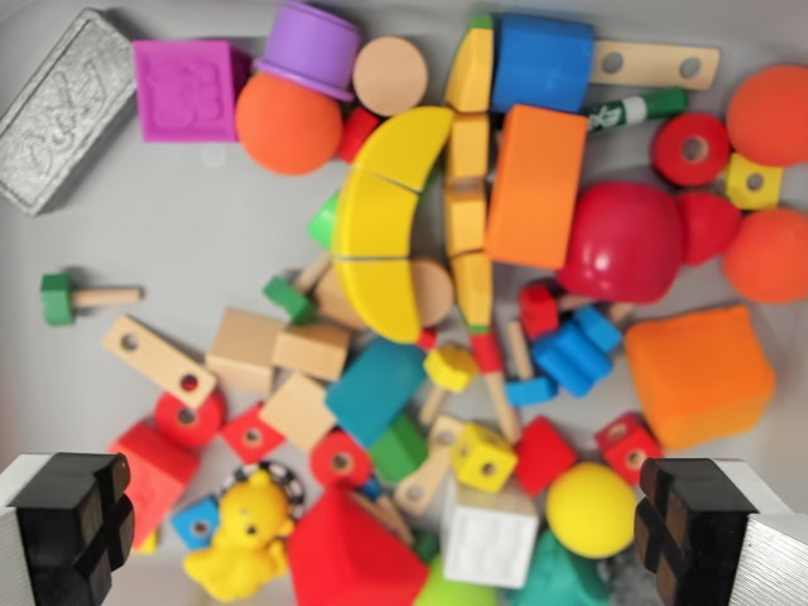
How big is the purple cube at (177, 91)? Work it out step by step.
Actual size: about 5.8 cm
Opposite edges: (136, 91), (239, 91)
Size in pixels = 239 - 136 = 103 px
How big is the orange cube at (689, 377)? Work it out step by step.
Actual size: about 8.8 cm
Opposite edges: (638, 392), (765, 357)
Size in pixels = sqrt((765 - 638)^2 + (392 - 357)^2) = 132 px
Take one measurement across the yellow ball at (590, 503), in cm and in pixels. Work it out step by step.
Actual size: about 6.4 cm
Opposite edges: (590, 463), (590, 558)
Size in pixels = 558 - 463 = 95 px
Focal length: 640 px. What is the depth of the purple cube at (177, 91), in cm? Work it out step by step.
Depth = focal length * actual size / size in pixels = 640 * 5.8 / 103 = 36.0 cm
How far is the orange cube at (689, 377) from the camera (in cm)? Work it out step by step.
Depth = focal length * actual size / size in pixels = 640 * 8.8 / 132 = 42.7 cm
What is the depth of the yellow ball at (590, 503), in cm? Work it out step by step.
Depth = focal length * actual size / size in pixels = 640 * 6.4 / 95 = 43.1 cm
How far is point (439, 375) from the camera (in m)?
0.430
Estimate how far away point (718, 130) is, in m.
0.425
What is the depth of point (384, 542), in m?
0.443
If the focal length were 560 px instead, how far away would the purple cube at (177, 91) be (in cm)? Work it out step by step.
Depth = focal length * actual size / size in pixels = 560 * 5.8 / 103 = 31.5 cm
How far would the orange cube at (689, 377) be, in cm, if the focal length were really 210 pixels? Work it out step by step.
Depth = focal length * actual size / size in pixels = 210 * 8.8 / 132 = 14.0 cm
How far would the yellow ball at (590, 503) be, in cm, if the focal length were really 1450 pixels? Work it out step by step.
Depth = focal length * actual size / size in pixels = 1450 * 6.4 / 95 = 97.7 cm
